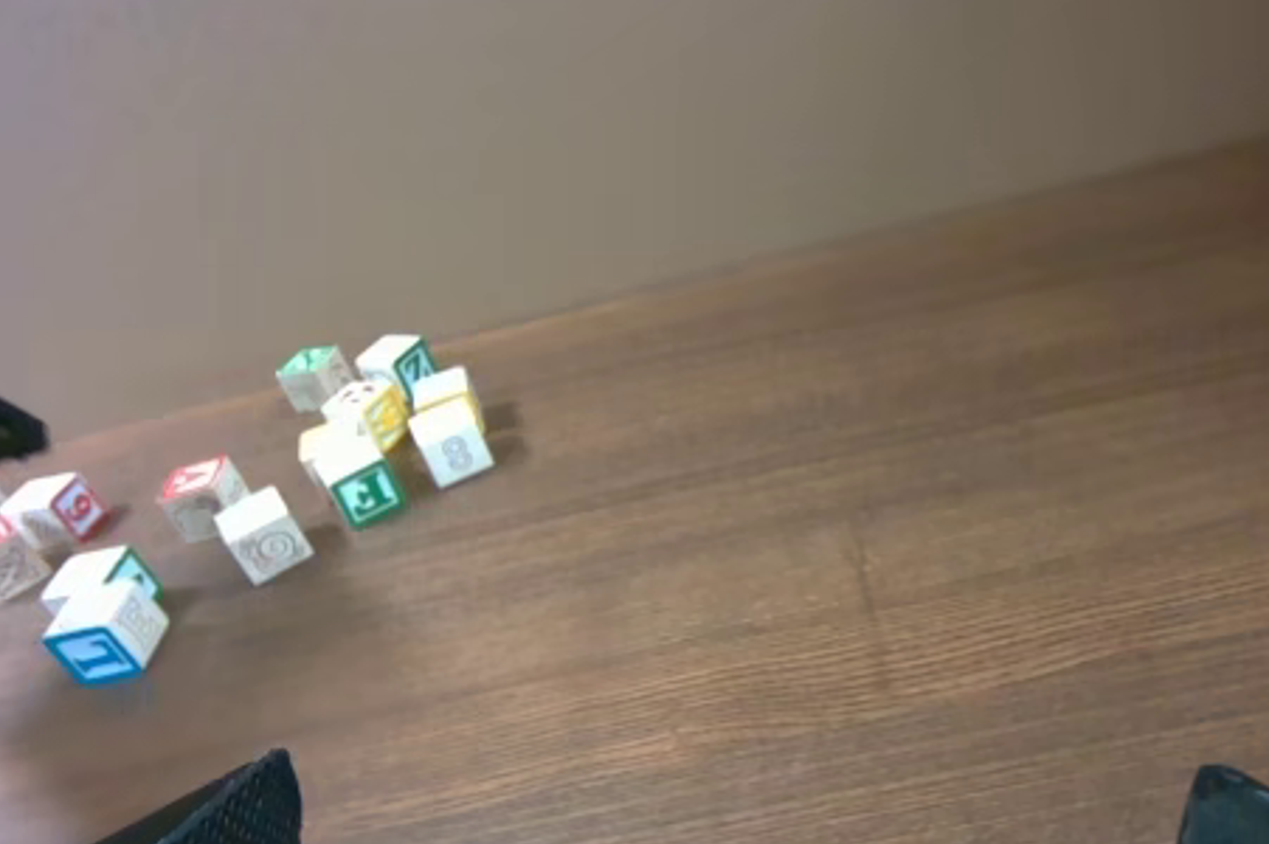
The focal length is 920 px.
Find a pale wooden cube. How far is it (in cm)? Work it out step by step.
Pixel: (263, 535)
Edges: (242, 503), (283, 570)
Apparent size = √((283 − 242)² + (570 − 503)²) = 79 px
True size ≈ 3.7 cm
Depth = focal length × true size / apparent size = 920 × 3.7 / 79 = 43.1 cm
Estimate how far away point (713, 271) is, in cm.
61.3
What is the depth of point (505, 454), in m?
0.48
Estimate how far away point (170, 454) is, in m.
0.56
